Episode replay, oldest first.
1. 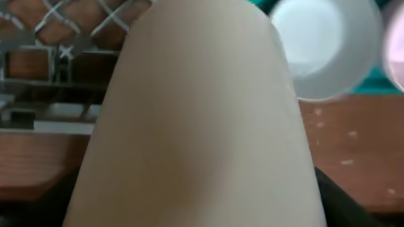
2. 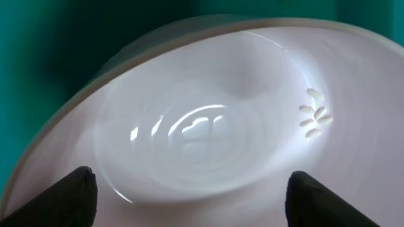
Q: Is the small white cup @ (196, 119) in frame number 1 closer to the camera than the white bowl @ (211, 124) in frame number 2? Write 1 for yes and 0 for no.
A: 1
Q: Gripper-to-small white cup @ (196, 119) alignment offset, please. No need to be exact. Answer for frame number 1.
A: 0 centimetres right, then 3 centimetres up
